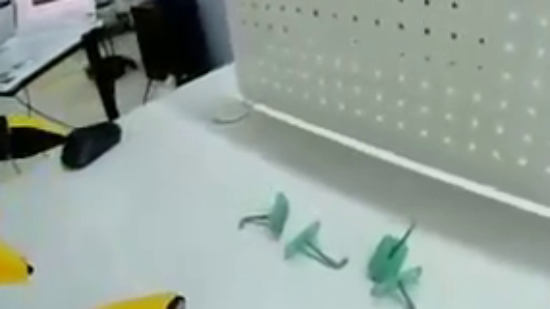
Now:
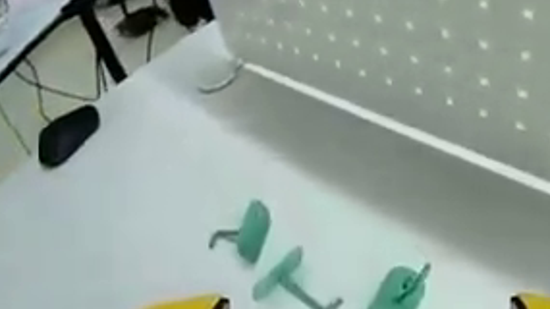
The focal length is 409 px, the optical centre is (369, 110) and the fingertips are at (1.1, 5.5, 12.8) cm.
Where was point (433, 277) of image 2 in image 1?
[416, 245]
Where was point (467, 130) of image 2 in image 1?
[458, 160]
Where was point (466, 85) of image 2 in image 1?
[456, 126]
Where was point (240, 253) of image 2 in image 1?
[269, 229]
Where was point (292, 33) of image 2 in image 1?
[306, 82]
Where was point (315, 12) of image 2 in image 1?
[330, 67]
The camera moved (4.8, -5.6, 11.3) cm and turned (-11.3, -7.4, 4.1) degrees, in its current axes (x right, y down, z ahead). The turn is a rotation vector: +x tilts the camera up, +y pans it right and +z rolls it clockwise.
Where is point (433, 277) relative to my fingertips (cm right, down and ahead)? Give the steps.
In image 1: (416, 245)
Lens distortion: large, but it has little effect on this depth
With the camera's turn undone = (416, 245) rotated by (11.3, 7.4, -4.1) degrees = (474, 157)
Shift in y = 157 - 277 = -120 px
Pixels from centre = 157 - 110 = 47 px
Depth = (focal length * move down - pixels from centre * move ahead) / shift = (409 * (-5.6) - 47 * 11.3) / (-120) = (-2290.4 - 531.1) / (-120) = -2821.5 / (-120) = 23.5 cm
Right of the camera ~ 4.0 cm
Down from the camera ~ 10.2 cm
Offset = (right, down, depth) - fingertips = (4.0, 10.2, 23.5) - (1.1, 5.5, 12.8) = (2.9, 4.7, 10.7) cm
Between the fingers? no
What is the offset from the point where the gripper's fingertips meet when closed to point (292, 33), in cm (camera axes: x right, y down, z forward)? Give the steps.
In image 1: (306, 82)
Lens distortion: small
With the camera's turn undone = (306, 82) rotated by (11.3, 7.4, -4.1) degrees = (353, 2)
Shift in x = 353 - 292 = 61 px
Pixels from centre = 353 - 369 = -16 px
Depth = (focal length * move right - pixels from centre * move ahead) / shift = (409 * 4.8 - (-16) * 11.3) / 61 = (1963.2 - (-180.8)) / 61 = 2144 / 61 = 35.1 cm
Right of the camera ~ -6.8 cm
Down from the camera ~ -6.8 cm
Offset = (right, down, depth) - fingertips = (-6.8, -6.8, 35.1) - (1.1, 5.5, 12.8) = (-7.9, -12.3, 22.3) cm
Between the fingers? no
